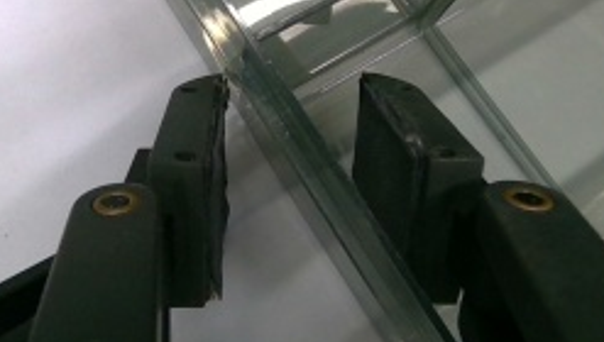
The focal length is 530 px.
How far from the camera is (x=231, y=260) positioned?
10.6cm

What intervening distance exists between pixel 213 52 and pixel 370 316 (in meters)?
0.061

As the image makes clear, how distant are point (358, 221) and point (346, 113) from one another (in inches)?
1.76

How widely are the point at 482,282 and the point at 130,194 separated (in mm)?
46

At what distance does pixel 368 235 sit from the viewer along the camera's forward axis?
6.6 cm

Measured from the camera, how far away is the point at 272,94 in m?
0.068

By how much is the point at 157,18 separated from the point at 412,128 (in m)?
0.066

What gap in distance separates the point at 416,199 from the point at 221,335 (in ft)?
0.165

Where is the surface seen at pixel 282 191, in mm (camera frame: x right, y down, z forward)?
(-4, 4, 110)

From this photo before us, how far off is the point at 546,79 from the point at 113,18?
9.9 centimetres

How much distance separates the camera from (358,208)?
0.212ft

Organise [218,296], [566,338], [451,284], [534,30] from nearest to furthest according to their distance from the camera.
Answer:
[566,338], [451,284], [218,296], [534,30]

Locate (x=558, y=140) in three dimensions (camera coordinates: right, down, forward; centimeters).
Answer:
(5.6, -0.7, 12.2)

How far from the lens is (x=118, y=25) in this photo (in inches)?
4.44

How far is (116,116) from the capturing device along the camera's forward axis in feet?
0.356

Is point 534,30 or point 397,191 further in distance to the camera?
point 534,30

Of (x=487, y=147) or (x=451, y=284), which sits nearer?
(x=451, y=284)

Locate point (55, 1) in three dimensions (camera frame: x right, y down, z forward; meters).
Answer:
(-0.055, -0.038, 0.112)

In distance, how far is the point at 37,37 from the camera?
0.109 metres

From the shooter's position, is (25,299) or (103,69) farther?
(103,69)

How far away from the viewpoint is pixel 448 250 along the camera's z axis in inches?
3.06

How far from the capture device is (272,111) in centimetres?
7.1

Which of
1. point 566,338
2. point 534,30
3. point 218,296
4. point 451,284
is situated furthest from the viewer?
point 534,30
